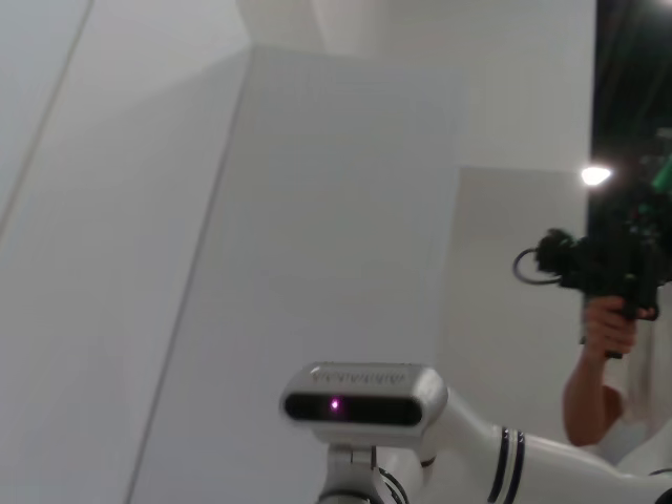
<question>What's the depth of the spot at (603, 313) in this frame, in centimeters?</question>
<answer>89.9 centimeters.</answer>
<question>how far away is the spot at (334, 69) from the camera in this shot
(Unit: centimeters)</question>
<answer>108.6 centimeters.</answer>
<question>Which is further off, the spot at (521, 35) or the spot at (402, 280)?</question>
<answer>The spot at (521, 35).</answer>
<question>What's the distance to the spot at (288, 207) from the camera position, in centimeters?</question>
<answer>101.1 centimeters.</answer>
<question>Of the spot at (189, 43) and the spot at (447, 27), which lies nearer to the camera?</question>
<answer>The spot at (189, 43).</answer>
